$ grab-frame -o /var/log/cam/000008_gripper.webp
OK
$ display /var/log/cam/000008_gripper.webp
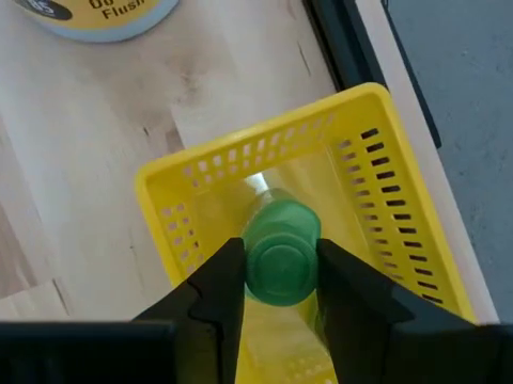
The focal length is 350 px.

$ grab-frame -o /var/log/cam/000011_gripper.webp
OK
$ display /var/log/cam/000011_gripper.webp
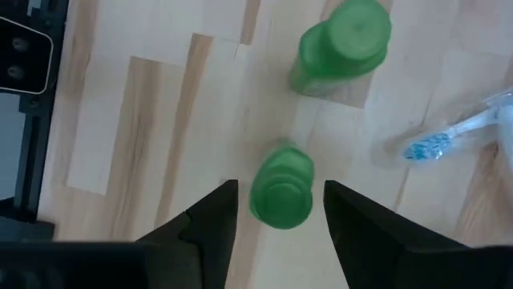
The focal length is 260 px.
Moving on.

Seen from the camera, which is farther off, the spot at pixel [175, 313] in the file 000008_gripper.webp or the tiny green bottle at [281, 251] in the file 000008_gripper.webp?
The tiny green bottle at [281, 251] in the file 000008_gripper.webp lies farther out.

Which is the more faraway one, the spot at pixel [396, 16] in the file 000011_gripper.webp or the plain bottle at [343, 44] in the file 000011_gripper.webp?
The spot at pixel [396, 16] in the file 000011_gripper.webp is more distant.

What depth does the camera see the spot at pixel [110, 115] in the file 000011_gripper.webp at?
Maybe 199 millimeters.

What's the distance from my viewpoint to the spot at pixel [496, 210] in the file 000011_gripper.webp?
Roughly 185 millimeters.

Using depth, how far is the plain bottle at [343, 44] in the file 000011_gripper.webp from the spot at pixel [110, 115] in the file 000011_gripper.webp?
180 millimeters

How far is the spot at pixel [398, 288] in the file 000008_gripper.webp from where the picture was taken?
About 73 millimeters from the camera.

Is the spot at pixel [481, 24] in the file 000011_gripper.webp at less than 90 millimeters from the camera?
no

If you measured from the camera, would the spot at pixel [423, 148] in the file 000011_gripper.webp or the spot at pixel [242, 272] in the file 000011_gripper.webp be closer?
The spot at pixel [423, 148] in the file 000011_gripper.webp is closer to the camera.

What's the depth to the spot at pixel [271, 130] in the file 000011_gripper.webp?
Depth: 191 millimeters.

